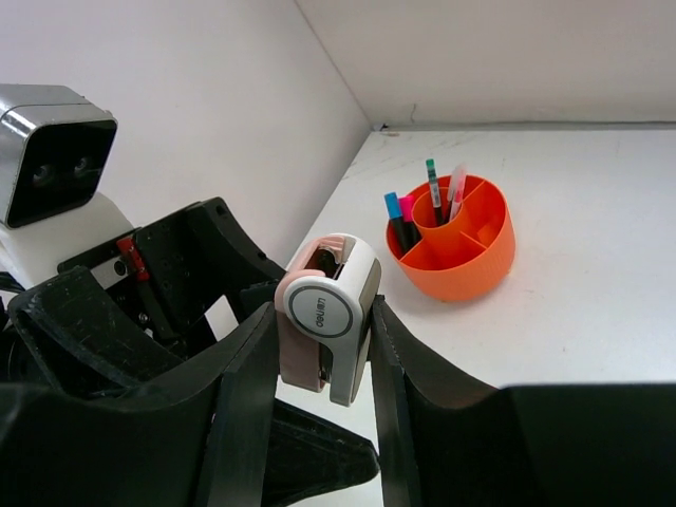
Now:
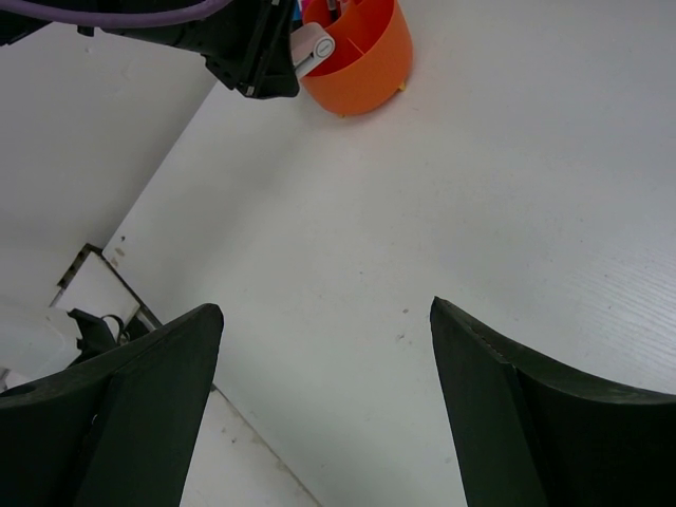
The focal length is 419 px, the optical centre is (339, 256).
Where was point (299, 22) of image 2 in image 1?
[400, 219]
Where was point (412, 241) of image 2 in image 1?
hidden
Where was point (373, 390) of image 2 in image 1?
out of view
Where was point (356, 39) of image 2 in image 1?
[467, 232]
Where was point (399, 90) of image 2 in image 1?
[504, 272]
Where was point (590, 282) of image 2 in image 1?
out of view
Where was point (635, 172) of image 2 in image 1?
out of view
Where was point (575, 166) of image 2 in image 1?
out of view
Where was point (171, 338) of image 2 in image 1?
on the gripper
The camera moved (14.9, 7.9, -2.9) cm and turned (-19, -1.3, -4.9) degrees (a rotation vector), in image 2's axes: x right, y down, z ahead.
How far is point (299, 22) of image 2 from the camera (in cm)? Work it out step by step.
Same point in image 1: (400, 219)
Lens distortion: small
Without the rotation = (400, 219) rotated by (19, 1.3, 4.9) degrees = (425, 75)
Shift in x = 425 - 299 = 126 px
Pixels from centre = 425 - 339 = 86 px
Depth = (focal length * move right - pixels from centre * move ahead) / shift = (419 * 14.9 - 86 * (-2.9)) / 126 = (6243.1 - (-249.4)) / 126 = 6492.5 / 126 = 51.5 cm
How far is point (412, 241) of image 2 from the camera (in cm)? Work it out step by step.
Same point in image 1: hidden, so can't triangulate
Estimated depth: about 45.9 cm
